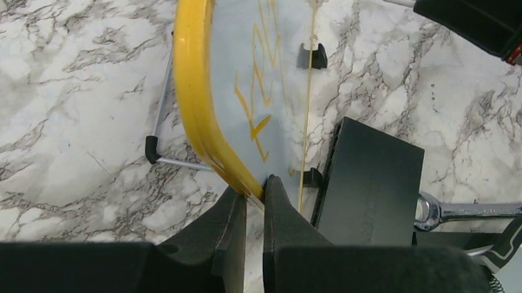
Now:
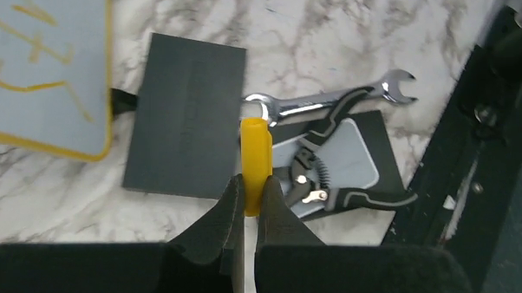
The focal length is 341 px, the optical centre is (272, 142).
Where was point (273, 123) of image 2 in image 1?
[435, 225]
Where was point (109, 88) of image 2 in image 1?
[304, 163]
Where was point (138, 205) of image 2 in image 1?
hidden
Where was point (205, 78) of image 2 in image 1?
[387, 171]
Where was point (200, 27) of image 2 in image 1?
[376, 114]
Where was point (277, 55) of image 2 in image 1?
[439, 157]
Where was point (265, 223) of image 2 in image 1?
on the gripper
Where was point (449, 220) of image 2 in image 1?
out of view
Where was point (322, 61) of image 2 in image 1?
[478, 170]
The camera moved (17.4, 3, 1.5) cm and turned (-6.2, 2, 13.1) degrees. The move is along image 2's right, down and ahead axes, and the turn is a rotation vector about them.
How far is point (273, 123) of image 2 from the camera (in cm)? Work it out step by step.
Same point in image 1: (435, 225)
Lens distortion: small
Corrected for the turn = (435, 225) rotated by (6.2, -2, -13.1) degrees = (428, 150)
Shift in x = 428 - 273 = 155 px
Pixels from centre = 428 - 272 = 156 px
Depth = (focal length * move right - pixels from centre * move ahead) / shift = (341 * 17.4 - 156 * 1.5) / 155 = (5933.4 - 234) / 155 = 5699.4 / 155 = 36.8 cm
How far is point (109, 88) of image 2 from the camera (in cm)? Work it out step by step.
Same point in image 1: (304, 163)
Lens distortion: small
Corrected for the turn = (304, 163) rotated by (6.2, -2, -13.1) degrees = (292, 120)
Shift in x = 292 - 109 = 183 px
Pixels from centre = 292 - 272 = 20 px
Depth = (focal length * move right - pixels from centre * move ahead) / shift = (341 * 17.4 - 20 * 1.5) / 183 = (5933.4 - 30) / 183 = 5903.4 / 183 = 32.3 cm
